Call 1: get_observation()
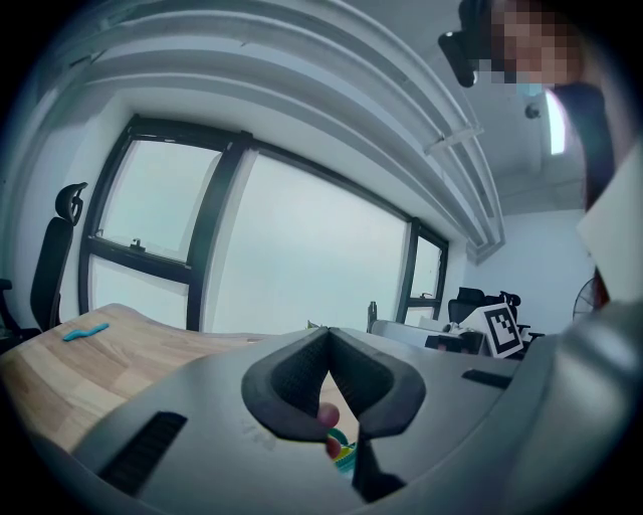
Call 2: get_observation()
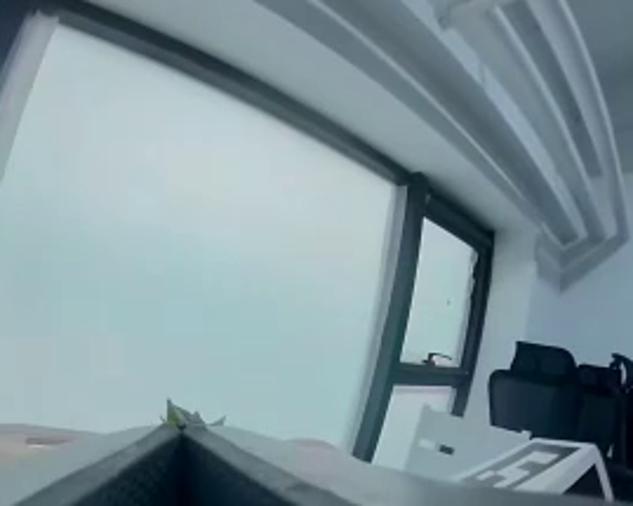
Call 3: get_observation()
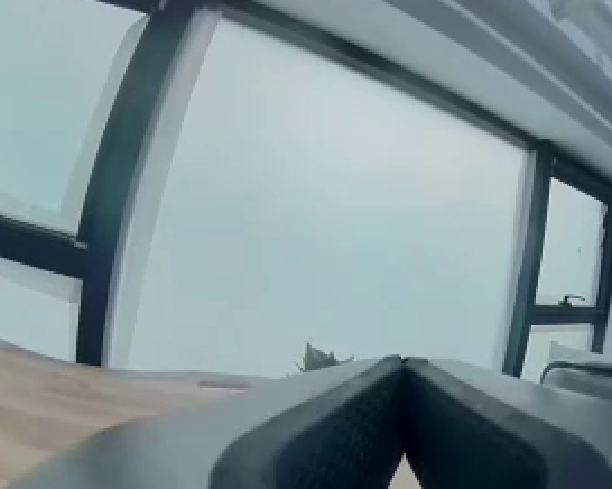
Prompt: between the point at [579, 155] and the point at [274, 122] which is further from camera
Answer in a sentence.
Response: That would be the point at [579, 155].

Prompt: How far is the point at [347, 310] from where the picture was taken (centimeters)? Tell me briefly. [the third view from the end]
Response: Somewhere near 115.3 centimeters.

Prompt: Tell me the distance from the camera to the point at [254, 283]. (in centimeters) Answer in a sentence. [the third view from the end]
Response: Its depth is about 87.8 centimeters.

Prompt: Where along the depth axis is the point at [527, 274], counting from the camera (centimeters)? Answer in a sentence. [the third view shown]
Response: It's roughly 136.6 centimeters from the lens.

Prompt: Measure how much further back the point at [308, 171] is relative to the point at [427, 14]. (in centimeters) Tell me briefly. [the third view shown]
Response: About 30.1 centimeters.

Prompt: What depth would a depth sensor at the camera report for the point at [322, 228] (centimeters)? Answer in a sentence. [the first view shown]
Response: It's about 106.3 centimeters away.

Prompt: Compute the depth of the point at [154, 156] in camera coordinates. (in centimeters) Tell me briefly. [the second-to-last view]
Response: 93.5 centimeters, roughly.

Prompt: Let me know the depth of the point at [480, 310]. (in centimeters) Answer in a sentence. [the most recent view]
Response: It's about 139.0 centimeters away.

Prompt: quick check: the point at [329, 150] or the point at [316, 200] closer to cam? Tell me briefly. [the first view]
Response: Should be the point at [329, 150].

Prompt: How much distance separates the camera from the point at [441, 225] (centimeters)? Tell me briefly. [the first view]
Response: 141.2 centimeters from the camera.

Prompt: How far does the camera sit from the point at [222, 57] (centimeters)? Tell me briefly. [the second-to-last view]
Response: Depth: 102.7 centimeters.

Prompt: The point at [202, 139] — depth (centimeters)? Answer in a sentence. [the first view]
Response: I'd estimate 64.9 centimeters.

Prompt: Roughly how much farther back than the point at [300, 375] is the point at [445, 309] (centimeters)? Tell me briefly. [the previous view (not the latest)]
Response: Just about 67.3 centimeters.

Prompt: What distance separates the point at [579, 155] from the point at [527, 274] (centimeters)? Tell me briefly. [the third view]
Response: 73.7 centimeters or so.

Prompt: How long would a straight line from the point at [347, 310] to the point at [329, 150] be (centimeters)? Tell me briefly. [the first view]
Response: Close to 114.2 centimeters.

